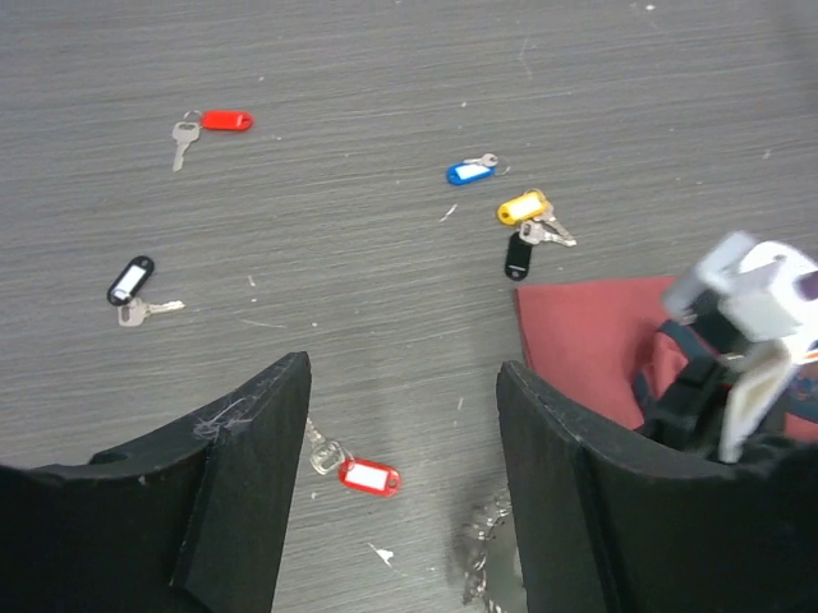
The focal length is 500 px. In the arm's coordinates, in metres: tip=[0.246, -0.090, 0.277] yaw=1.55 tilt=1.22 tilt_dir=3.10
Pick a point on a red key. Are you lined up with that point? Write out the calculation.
Red key: at (214, 120)
Going straight down, the gripper lands at: (382, 439)
Gap right in the picture ≈ -0.167 m
Gap up in the picture ≈ 0.288 m
Picture right, in the arm's axes = (cos(yaw), sin(yaw)) = (cos(1.55), sin(1.55)) = (0.021, 1.000)
Picture up, in the arm's axes = (-sin(yaw), cos(yaw)) = (-1.000, 0.021)
Move = gap right × picture right + gap up × picture up = -0.167 × (0.021, 1.000) + 0.288 × (-1.000, 0.021) = (-0.292, -0.161) m
New position = tip + move = (0.246, -0.090) + (-0.292, -0.161) = (-0.046, -0.251) m
Length of the move = √((-0.292)² + (-0.161)²) = 0.333 m
Lined up (within 0.02 m)? 0.333 ≥ 0.02, so no
